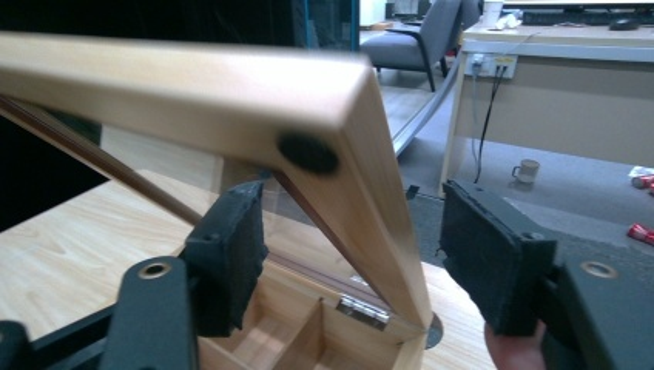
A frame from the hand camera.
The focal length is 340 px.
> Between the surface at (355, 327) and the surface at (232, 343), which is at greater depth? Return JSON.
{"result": "surface at (232, 343)"}
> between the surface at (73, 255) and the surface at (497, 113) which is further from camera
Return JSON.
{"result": "surface at (497, 113)"}
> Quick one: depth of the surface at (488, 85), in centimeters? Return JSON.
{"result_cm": 129.9}
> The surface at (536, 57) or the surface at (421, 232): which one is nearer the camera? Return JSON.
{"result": "surface at (536, 57)"}
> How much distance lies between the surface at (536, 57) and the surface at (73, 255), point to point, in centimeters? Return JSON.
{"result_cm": 141.9}
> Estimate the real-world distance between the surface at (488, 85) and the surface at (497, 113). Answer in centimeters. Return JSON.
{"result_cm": 11.9}
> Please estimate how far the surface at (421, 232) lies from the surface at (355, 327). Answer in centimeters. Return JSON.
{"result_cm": 125.8}
